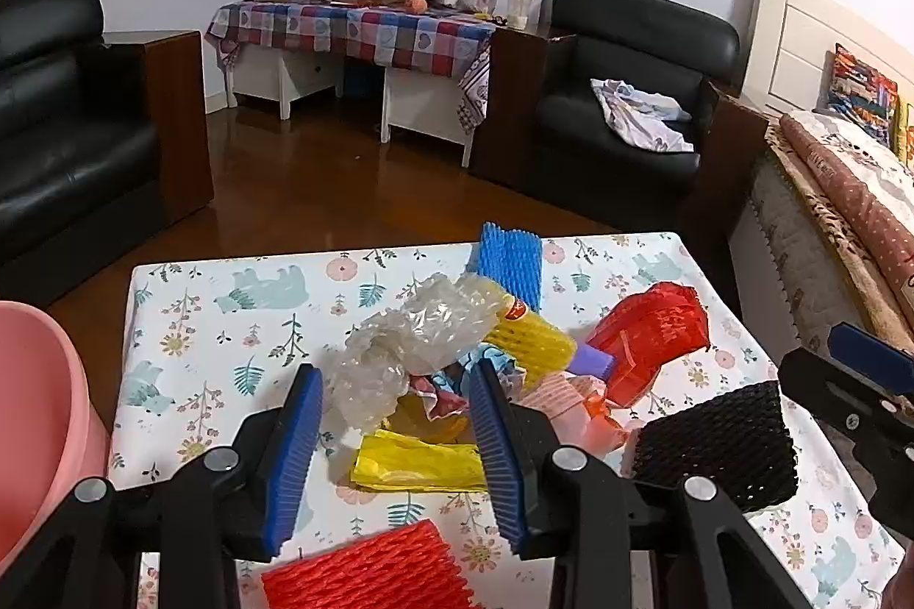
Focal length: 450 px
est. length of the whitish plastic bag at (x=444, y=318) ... 4.2 in.
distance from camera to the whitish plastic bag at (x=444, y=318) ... 8.6 in.
